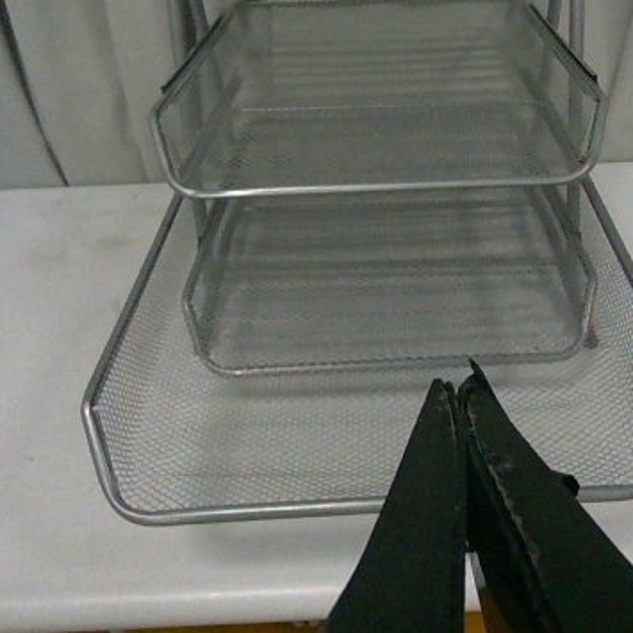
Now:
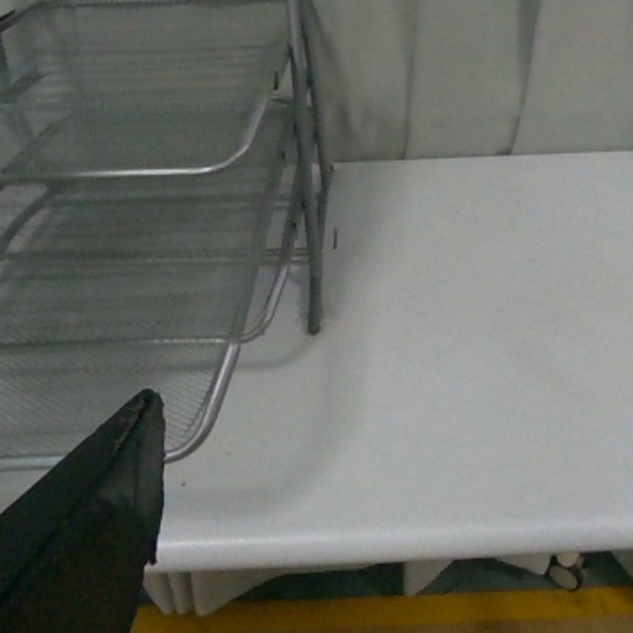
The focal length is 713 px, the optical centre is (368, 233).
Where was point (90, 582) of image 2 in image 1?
on the gripper
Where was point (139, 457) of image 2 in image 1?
on the gripper
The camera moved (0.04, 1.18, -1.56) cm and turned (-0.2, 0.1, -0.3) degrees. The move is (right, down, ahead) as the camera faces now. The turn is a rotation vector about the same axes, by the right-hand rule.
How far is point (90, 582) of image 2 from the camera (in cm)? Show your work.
In image 1: it moves with the camera, so can't triangulate
Depth by eye ≈ 7.8 cm
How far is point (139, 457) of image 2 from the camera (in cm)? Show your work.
In image 1: it moves with the camera, so can't triangulate
Depth by eye ≈ 8.9 cm
